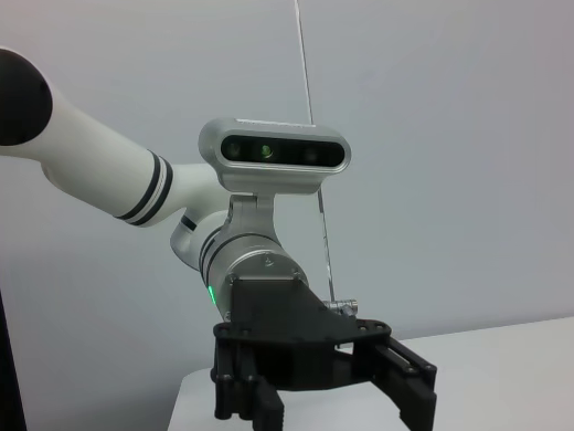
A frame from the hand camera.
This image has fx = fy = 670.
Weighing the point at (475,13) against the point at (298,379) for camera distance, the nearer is the point at (298,379).
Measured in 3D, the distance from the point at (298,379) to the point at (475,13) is 60.6 cm.
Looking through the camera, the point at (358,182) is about 81.8 cm away.
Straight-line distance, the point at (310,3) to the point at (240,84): 12.4 cm.
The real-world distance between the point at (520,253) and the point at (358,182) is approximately 22.7 cm.
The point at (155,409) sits 83.6 cm from the camera.
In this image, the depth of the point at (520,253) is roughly 84.5 cm.
